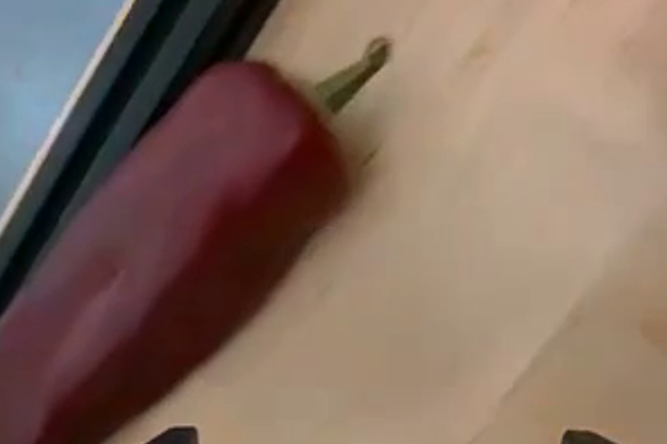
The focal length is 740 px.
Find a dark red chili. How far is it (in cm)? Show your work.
Pixel: (155, 257)
Edges: (86, 203), (237, 327)
Span in the image = √((237 − 86)² + (327 − 203)²) = 195 px
Actual span ≈ 4.3 cm
Depth = focal length × actual span / span in the image = 740 × 4.3 / 195 = 16.3 cm
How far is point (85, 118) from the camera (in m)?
0.170
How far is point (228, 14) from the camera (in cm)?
16.3
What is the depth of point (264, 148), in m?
0.141
